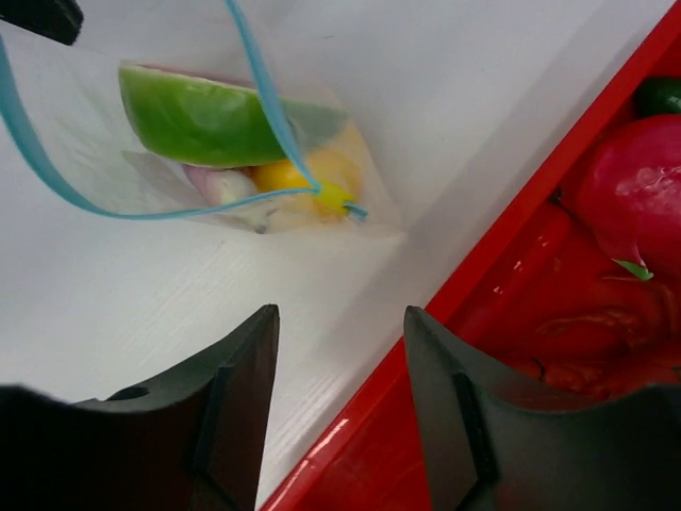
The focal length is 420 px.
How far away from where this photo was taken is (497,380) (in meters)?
0.08

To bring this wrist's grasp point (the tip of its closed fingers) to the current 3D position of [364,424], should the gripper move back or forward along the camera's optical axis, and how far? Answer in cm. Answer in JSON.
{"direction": "forward", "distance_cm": 7.7}

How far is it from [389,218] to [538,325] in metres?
0.13

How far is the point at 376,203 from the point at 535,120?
0.452 feet

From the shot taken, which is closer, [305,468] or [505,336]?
[305,468]

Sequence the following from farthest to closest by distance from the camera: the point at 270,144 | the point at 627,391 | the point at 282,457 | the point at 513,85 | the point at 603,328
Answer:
the point at 513,85, the point at 282,457, the point at 603,328, the point at 627,391, the point at 270,144

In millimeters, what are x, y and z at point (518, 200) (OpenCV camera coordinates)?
(97, -33, 232)

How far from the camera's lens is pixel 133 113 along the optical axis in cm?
21.9

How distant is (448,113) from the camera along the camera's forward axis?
0.32 meters

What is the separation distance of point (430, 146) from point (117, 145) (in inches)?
9.97

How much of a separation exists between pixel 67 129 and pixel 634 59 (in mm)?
413

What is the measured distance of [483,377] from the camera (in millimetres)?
83

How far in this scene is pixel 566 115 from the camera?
0.32 metres

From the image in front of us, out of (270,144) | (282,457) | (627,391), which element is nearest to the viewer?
(270,144)

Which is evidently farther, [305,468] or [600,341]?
[600,341]

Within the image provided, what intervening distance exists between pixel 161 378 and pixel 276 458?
0.25 meters

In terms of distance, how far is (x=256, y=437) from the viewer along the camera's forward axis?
0.367 feet

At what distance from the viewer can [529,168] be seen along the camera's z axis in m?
0.31

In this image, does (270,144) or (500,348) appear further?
(500,348)

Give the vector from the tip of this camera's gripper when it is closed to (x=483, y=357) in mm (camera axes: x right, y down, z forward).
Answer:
(33, 3, -55)

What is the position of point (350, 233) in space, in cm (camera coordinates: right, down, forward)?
(0.4, -2.0, 31.6)

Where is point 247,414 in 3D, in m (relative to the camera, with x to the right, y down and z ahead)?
(-0.023, 0.037, 0.100)

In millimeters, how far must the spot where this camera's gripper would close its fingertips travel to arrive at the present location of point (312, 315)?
165

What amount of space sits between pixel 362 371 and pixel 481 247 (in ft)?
0.43

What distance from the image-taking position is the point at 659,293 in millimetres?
269

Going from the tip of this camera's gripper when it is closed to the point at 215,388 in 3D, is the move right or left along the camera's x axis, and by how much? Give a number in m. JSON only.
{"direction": "left", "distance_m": 0.023}

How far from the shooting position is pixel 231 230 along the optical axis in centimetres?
32.4
